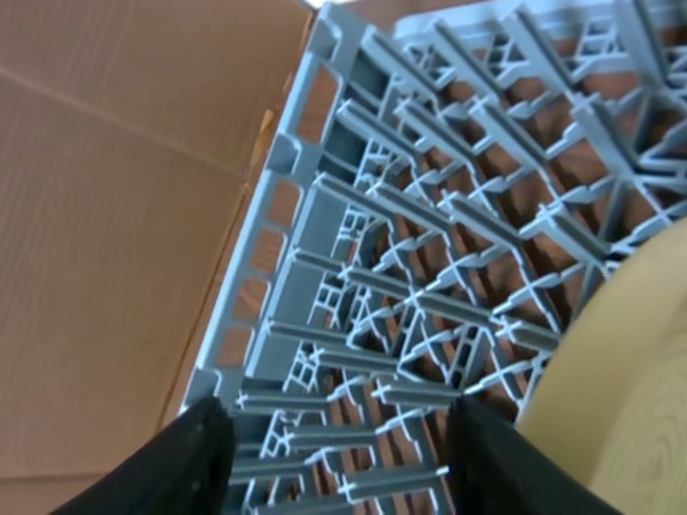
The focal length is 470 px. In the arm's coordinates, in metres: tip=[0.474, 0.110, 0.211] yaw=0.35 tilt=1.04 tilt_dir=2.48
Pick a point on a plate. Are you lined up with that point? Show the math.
Plate: pixel (686, 372)
Where the gripper would land if it went straight down: (593, 430)
Offset right in the picture ≈ 0.051 m
Offset up in the picture ≈ 0.018 m
Picture right, in the arm's axes = (cos(yaw), sin(yaw)) = (cos(0.35), sin(0.35)) = (0.939, 0.343)
Picture up, in the arm's axes = (-sin(yaw), cos(yaw)) = (-0.343, 0.939)
Move = offset right × picture right + offset up × picture up = 0.051 × (0.939, 0.343) + 0.018 × (-0.343, 0.939) = (0.042, 0.034) m
New position = tip + move = (0.474, 0.110) + (0.042, 0.034) = (0.516, 0.144) m
Length of the move = √(0.042² + 0.034²) = 0.054 m
Lined up (within 0.02 m)? 0.054 ≥ 0.02, so no
